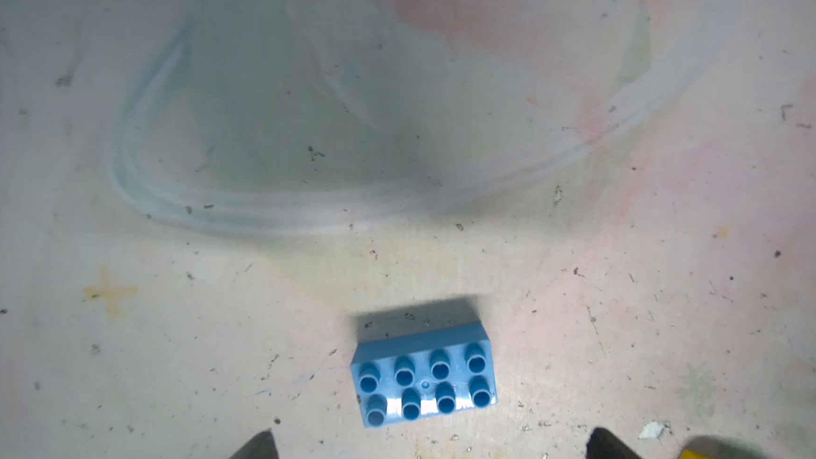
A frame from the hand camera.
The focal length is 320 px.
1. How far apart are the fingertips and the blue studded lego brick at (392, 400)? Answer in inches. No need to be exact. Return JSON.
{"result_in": 2}
